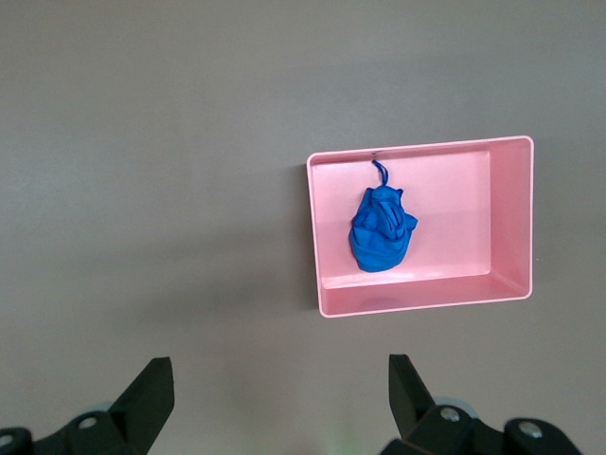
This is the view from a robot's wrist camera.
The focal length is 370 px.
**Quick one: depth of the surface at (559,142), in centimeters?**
Approximately 59.9 centimeters.

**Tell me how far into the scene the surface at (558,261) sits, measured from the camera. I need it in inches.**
Roughly 25.0 inches.

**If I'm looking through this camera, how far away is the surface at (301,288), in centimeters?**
Maybe 63.6 centimeters.

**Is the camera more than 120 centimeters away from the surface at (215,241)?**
no

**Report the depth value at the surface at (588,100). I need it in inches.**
Approximately 23.2 inches.

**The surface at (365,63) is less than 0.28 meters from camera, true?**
no

